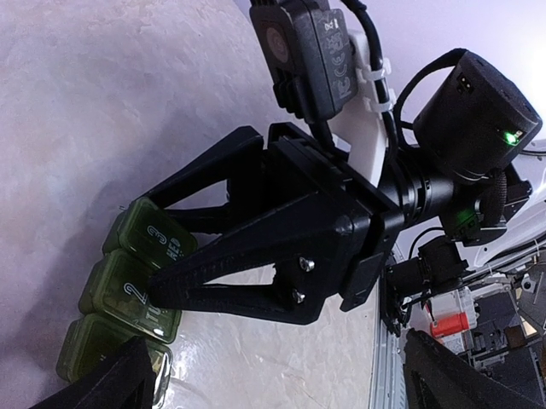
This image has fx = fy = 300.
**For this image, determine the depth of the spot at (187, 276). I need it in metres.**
0.105m

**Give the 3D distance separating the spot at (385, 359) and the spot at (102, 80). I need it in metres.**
0.443m

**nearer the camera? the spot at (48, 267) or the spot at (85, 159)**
the spot at (48, 267)

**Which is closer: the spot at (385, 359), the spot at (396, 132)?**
the spot at (396, 132)

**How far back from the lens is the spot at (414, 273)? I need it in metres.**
0.447m

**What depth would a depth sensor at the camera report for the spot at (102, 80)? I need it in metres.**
0.162m

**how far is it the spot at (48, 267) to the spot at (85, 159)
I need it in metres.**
0.061m

